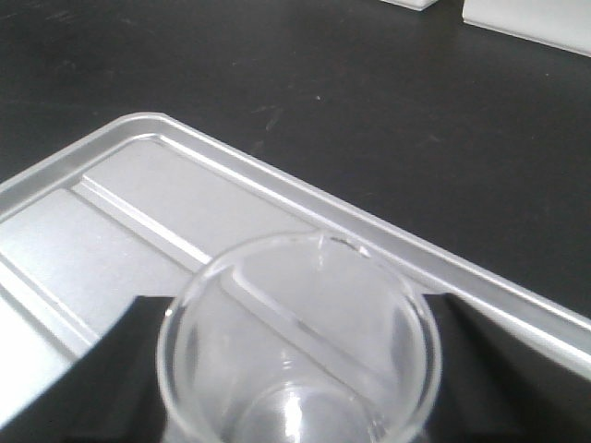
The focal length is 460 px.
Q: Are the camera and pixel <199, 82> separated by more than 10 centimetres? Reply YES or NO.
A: YES
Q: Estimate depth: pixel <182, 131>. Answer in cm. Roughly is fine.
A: 24 centimetres
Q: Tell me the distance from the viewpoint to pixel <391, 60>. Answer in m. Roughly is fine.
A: 0.31 metres
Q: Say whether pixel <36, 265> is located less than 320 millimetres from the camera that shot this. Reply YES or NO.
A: YES
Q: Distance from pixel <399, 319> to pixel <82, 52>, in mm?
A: 300 millimetres
